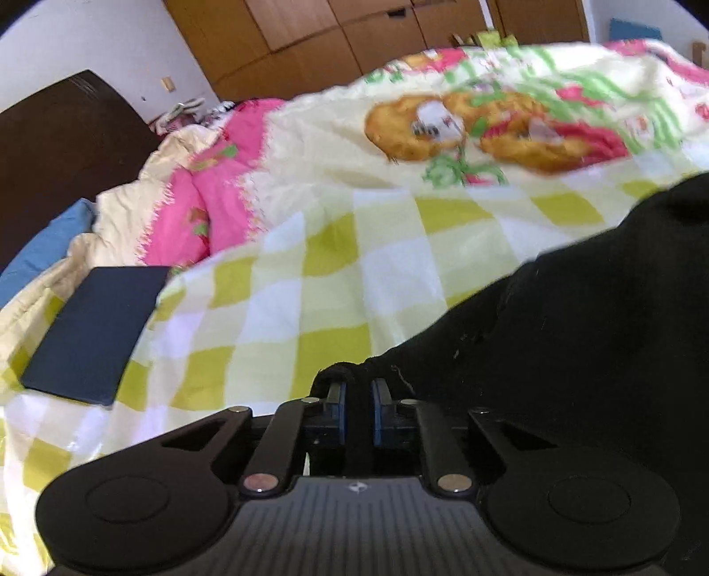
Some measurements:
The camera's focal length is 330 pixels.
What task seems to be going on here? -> Handling or folding black clothing
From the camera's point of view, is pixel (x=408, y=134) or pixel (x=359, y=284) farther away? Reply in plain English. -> In terms of distance to the camera, between pixel (x=359, y=284) and pixel (x=408, y=134) the larger belongs to pixel (x=408, y=134).
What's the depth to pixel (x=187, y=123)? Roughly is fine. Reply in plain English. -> From the lens, pixel (x=187, y=123) is about 101 cm away.
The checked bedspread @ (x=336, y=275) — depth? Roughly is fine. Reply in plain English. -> The photo places the checked bedspread @ (x=336, y=275) at a depth of 27 cm.
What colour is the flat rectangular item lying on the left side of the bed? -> It is a very dark navy or black.
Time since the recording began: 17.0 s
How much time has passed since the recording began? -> 17.0 seconds have passed since the recording began.
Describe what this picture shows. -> A black gripper is close to a piece of black clothing on a bed with a checked cover, with a colourful printed blanket, a dark flat item and wooden cupboards further back.
